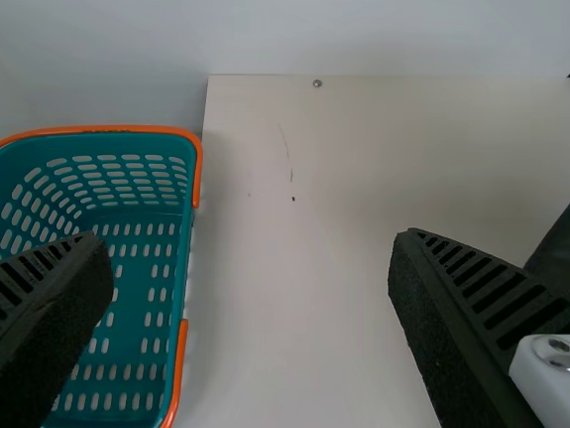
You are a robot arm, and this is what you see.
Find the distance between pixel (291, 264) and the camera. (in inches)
18.2 in or so.

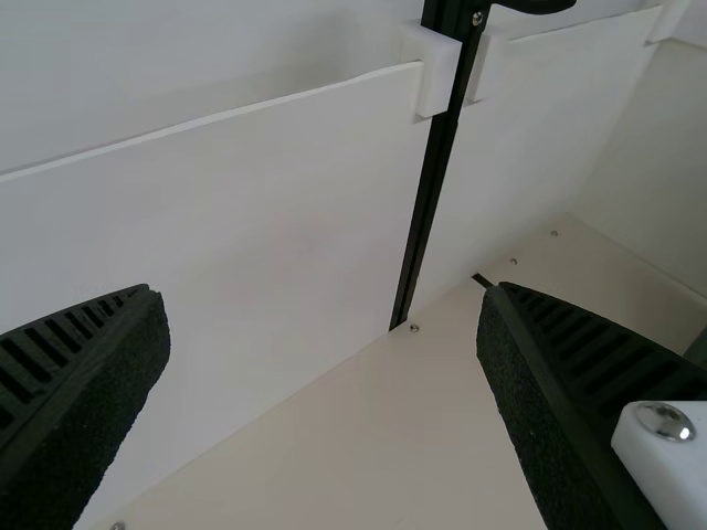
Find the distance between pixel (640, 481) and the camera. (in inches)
2.4 in or so.

